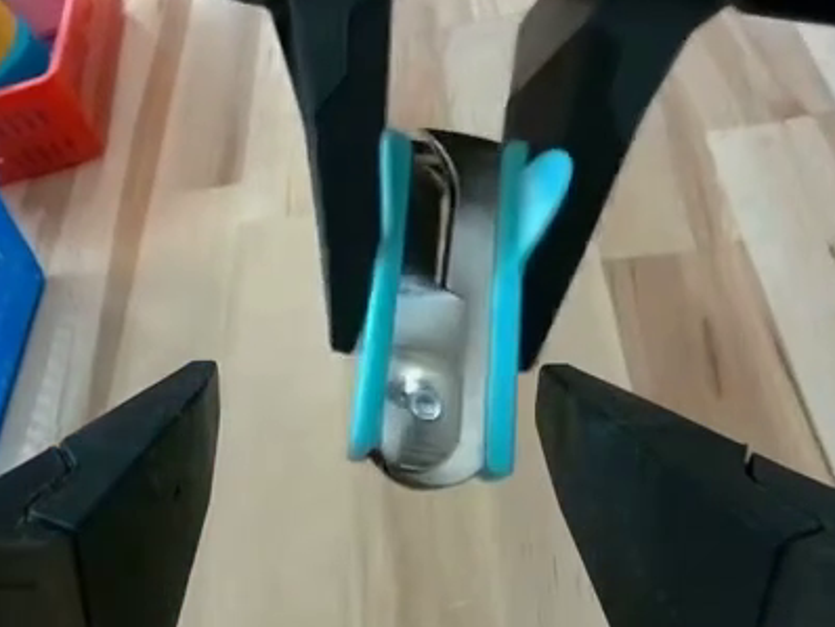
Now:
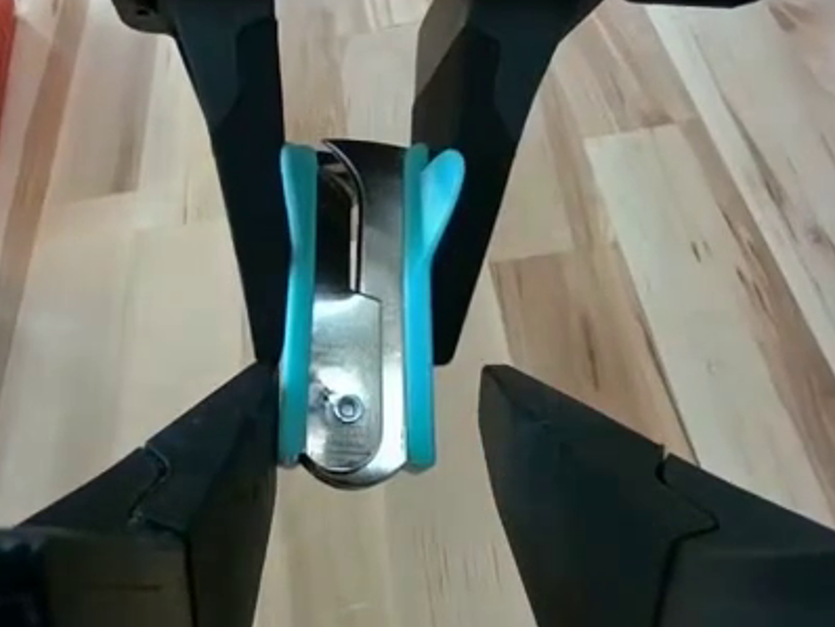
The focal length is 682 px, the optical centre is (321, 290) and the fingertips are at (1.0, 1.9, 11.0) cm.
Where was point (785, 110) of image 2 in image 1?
out of view
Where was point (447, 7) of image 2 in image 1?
[562, 2]
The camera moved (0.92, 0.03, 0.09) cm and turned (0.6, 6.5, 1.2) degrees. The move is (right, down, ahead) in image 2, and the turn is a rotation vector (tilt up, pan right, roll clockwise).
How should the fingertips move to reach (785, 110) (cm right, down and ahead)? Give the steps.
Match in image 1: out of view, so can't triangulate
Estimated depth ≈ 24.6 cm
Right of the camera ≈ 17.0 cm
Down from the camera ≈ -6.6 cm
Offset = (right, down, depth) - fingertips = (17.0, -6.6, 24.6) - (1.0, 1.9, 11.0) = (16.0, -8.5, 13.6) cm
Between the fingers? no
